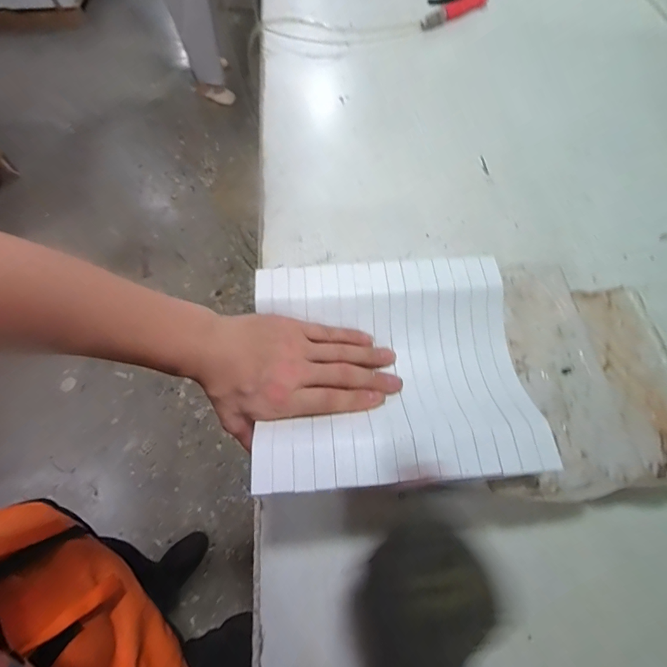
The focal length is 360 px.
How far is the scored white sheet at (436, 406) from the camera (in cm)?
30.6
